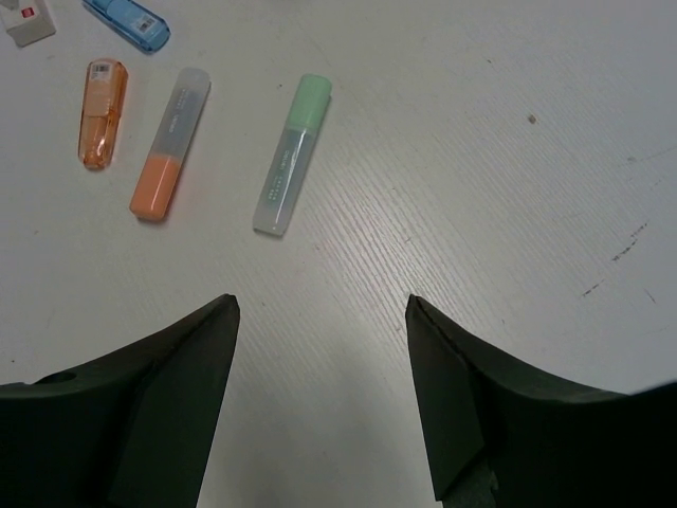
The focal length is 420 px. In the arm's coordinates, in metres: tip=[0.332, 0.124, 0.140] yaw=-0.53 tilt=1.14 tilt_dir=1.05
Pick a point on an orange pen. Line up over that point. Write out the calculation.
Orange pen: pixel (151, 198)
Where the gripper would land: (335, 333)
Gap right in the image ≈ -0.125 m
Gap up in the image ≈ 0.088 m
Image right, in the arm's axes = (cos(yaw), sin(yaw)) = (cos(-0.53), sin(-0.53)) = (0.863, -0.506)
Image up, in the arm's axes = (-sin(yaw), cos(yaw)) = (0.506, 0.863)
Move = gap right * image right + gap up * image up = -0.125 * (0.863, -0.506) + 0.088 * (0.506, 0.863) = (-0.063, 0.139) m
New position = tip + move = (0.332, 0.124) + (-0.063, 0.139) = (0.269, 0.263) m
Length of the move = sqrt((-0.063)^2 + 0.139^2) = 0.153 m
Lined up already (within 0.02 m)? 0.153 >= 0.02, so no
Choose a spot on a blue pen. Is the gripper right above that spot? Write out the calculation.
Blue pen: pixel (144, 29)
Where the gripper would land: (335, 333)
Gap right in the image ≈ -0.147 m
Gap up in the image ≈ 0.227 m
Image right, in the arm's axes = (cos(yaw), sin(yaw)) = (cos(-0.53), sin(-0.53)) = (0.863, -0.506)
Image up, in the arm's axes = (-sin(yaw), cos(yaw)) = (0.506, 0.863)
Move = gap right * image right + gap up * image up = -0.147 * (0.863, -0.506) + 0.227 * (0.506, 0.863) = (-0.012, 0.270) m
New position = tip + move = (0.332, 0.124) + (-0.012, 0.270) = (0.320, 0.394) m
Length of the move = sqrt((-0.012)^2 + 0.270^2) = 0.270 m
Lined up (within 0.02 m)? 0.270 >= 0.02, so no
